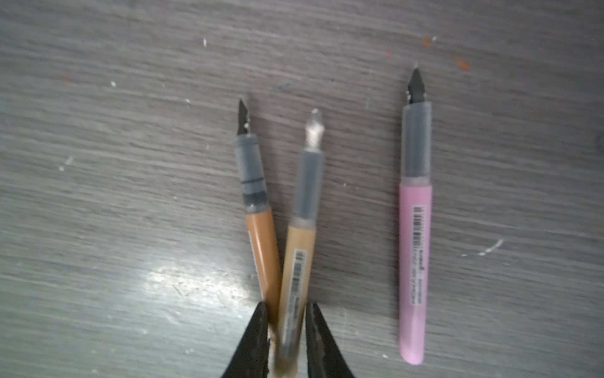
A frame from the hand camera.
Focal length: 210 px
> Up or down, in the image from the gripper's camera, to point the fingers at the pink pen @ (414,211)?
up
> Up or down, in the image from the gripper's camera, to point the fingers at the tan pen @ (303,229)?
up
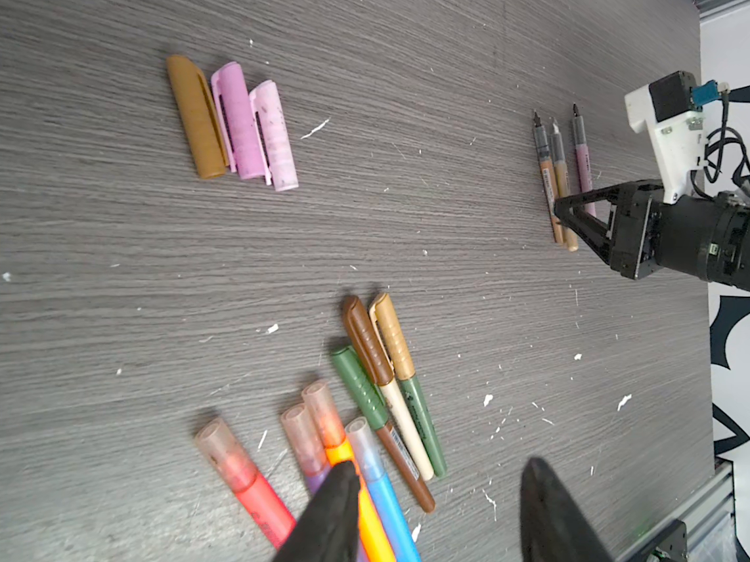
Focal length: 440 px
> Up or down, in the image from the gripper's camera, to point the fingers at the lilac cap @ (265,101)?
up
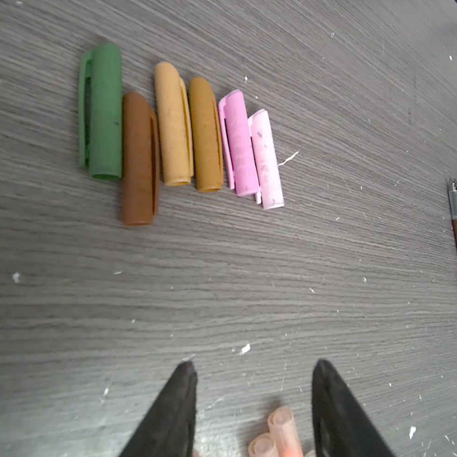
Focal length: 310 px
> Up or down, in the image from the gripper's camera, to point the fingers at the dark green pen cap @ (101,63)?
up
